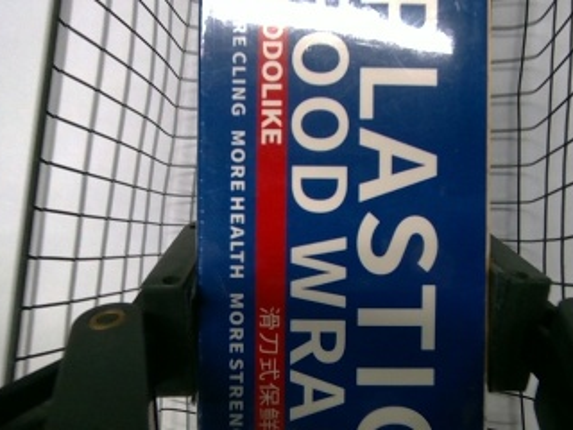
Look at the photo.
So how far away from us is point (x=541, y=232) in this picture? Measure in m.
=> Depth: 0.14 m.
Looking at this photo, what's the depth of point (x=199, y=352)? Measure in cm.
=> The camera is 8 cm from point (x=199, y=352).
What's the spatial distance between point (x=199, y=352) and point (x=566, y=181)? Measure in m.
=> It's about 0.14 m.
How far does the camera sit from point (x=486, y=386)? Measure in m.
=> It's roughly 0.08 m from the lens.
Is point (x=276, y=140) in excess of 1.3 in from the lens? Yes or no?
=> Yes
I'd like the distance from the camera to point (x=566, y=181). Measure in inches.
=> Depth: 5 in.
